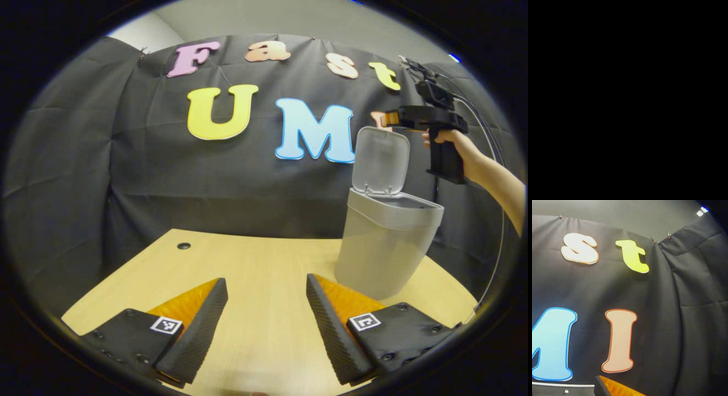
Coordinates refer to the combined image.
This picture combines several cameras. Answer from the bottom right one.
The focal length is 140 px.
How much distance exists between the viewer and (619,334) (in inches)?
21.96

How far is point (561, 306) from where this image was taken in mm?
465

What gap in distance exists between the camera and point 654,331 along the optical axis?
65.9 cm

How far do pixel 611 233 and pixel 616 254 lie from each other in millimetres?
210

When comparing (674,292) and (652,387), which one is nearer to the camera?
(652,387)

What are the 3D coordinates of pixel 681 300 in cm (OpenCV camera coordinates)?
(31.3, 0.2, 79.0)

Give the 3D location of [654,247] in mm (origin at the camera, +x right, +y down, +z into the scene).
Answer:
(217, -412, 983)

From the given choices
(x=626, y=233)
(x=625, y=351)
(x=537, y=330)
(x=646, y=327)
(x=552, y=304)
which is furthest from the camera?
(x=626, y=233)

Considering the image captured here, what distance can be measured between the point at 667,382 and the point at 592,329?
0.505 meters

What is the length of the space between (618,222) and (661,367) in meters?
1.103

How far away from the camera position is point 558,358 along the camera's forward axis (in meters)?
0.381

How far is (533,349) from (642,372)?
47.1cm

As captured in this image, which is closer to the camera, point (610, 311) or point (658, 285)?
point (610, 311)

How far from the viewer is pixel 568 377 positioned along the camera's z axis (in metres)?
0.374

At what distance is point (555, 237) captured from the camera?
1.972 feet

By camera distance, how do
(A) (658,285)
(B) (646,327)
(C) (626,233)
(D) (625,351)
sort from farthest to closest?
(C) (626,233)
(A) (658,285)
(B) (646,327)
(D) (625,351)

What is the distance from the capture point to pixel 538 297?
1.413 ft

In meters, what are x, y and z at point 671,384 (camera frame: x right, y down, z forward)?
(0.286, 0.464, 0.594)

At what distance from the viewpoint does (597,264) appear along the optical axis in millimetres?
646

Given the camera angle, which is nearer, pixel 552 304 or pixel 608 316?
pixel 552 304

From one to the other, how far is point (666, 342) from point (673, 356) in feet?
0.321

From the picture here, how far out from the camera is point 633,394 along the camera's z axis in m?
0.102

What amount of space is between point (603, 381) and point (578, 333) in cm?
37.2
